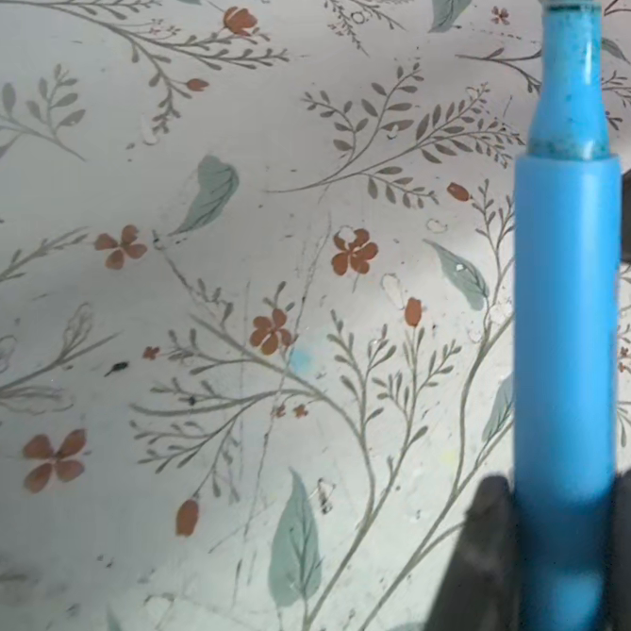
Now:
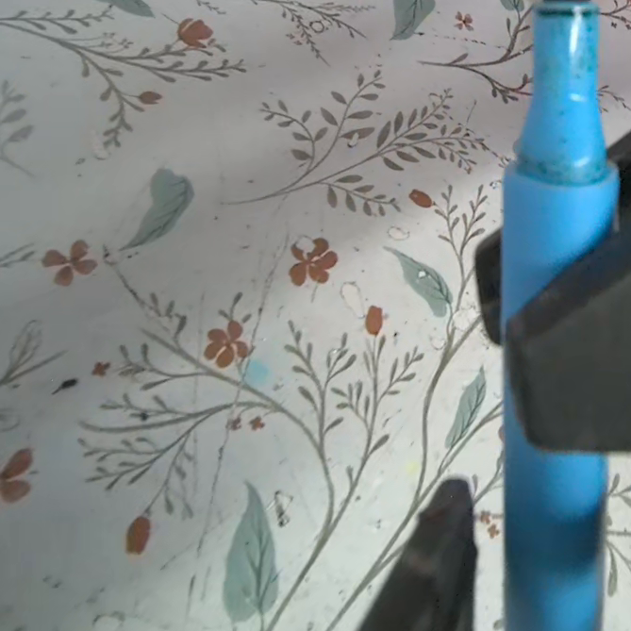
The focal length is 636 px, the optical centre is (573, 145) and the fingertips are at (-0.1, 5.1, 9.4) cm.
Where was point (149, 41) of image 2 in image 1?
[196, 28]
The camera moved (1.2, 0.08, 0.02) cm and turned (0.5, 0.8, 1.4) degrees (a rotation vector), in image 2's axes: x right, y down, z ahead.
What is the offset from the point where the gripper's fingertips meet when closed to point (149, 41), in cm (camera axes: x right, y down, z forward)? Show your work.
Match in image 1: (196, 28)
Lens distortion: small
With the camera's turn undone = (196, 28) rotated by (-0.5, -0.8, -1.4) degrees = (182, 42)
Shift in x = 182 - 149 = 33 px
Pixels from centre = 182 - 573 = -391 px
Depth = (focal length * move right - pixels from centre * move ahead) / shift = (636 * 1.2 - (-391) * 0.02) / 33 = (763.2 - (-7.82)) / 33 = 771.02 / 33 = 23.4 cm
Right of the camera ≈ -15.5 cm
Down from the camera ≈ -3.6 cm
From the fingertips = (right, down, depth) - fingertips = (-15.5, -3.6, 23.4) - (-0.1, 5.1, 9.4) = (-15.4, -8.7, 14.0) cm
Between the fingers? no
